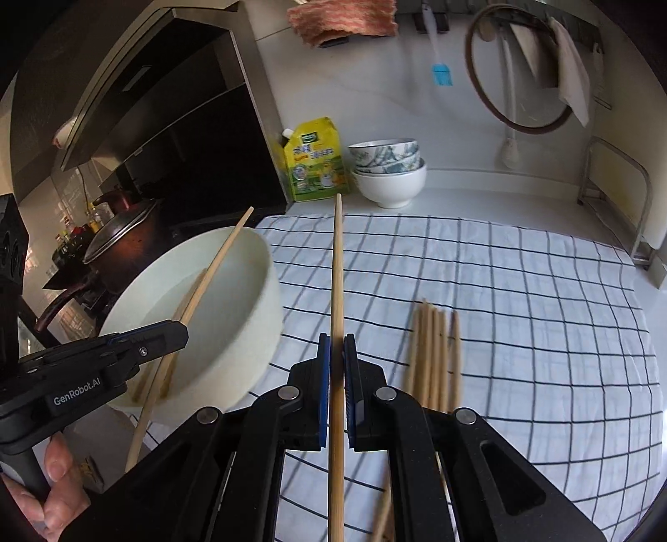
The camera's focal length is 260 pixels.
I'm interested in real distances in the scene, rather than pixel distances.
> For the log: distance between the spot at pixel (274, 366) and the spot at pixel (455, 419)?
About 22.0 centimetres.
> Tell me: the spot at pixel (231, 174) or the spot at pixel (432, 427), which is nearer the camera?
The spot at pixel (432, 427).
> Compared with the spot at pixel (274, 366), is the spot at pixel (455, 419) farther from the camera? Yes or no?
No.
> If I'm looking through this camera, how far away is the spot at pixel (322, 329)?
About 27.5 centimetres.
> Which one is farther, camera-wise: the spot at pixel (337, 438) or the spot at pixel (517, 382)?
The spot at pixel (517, 382).
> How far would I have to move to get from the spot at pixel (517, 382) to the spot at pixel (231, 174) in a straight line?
About 61.4 centimetres.
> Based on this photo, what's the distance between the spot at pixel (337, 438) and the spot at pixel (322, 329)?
About 17.8 centimetres.
